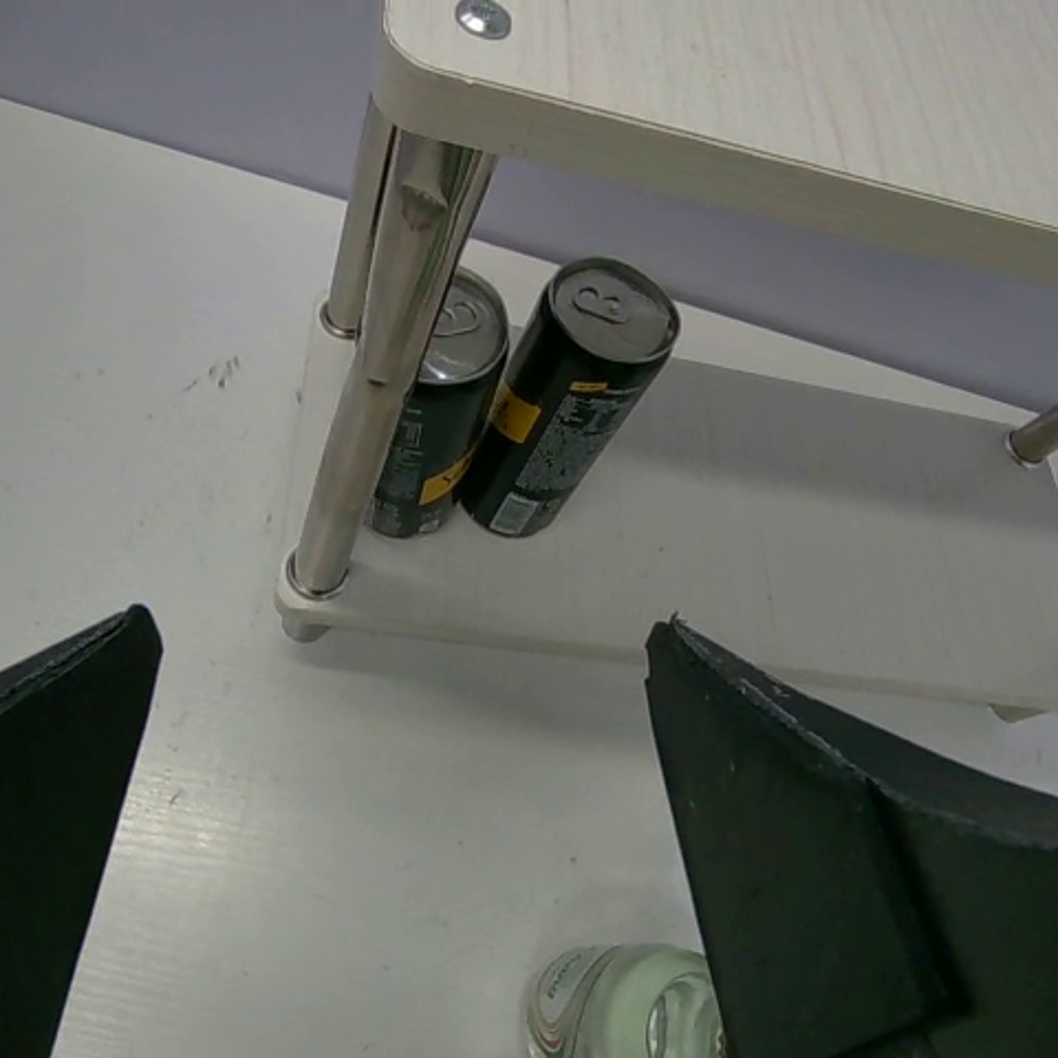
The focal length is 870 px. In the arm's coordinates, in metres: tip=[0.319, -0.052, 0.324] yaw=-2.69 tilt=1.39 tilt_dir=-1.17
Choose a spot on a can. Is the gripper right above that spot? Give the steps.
Can: pixel (600, 336)
Where the gripper would land: (255, 871)
Offset right in the image ≈ 0.095 m
Offset up in the image ≈ 0.172 m
Image right, in the arm's axes = (cos(yaw), sin(yaw)) = (cos(-2.69), sin(-2.69)) = (-0.900, -0.436)
Image up, in the arm's axes = (-sin(yaw), cos(yaw)) = (0.436, -0.900)
Move = offset right × image right + offset up × image up = 0.095 × (-0.900, -0.436) + 0.172 × (0.436, -0.900) = (-0.011, -0.196) m
New position = tip + move = (0.319, -0.052) + (-0.011, -0.196) = (0.308, -0.248) m
Distance to move = √((-0.011)² + (-0.196)²) = 0.196 m
Lined up (within 0.02 m)? 0.196 ≥ 0.02, so no
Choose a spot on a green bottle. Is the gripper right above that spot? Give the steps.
Green bottle: pixel (635, 1001)
Where the gripper would land: (255, 871)
Offset right in the image ≈ 0.137 m
Offset up in the image ≈ -0.054 m
Image right, in the arm's axes = (cos(yaw), sin(yaw)) = (cos(-2.69), sin(-2.69)) = (-0.900, -0.436)
Image up, in the arm's axes = (-sin(yaw), cos(yaw)) = (0.436, -0.900)
Move = offset right × image right + offset up × image up = 0.137 × (-0.900, -0.436) + (-0.054) × (0.436, -0.900) = (-0.147, -0.011) m
New position = tip + move = (0.319, -0.052) + (-0.147, -0.011) = (0.172, -0.063) m
Distance to move = √((-0.147)² + (-0.011)²) = 0.147 m
Lined up (within 0.02 m)? 0.147 ≥ 0.02, so no
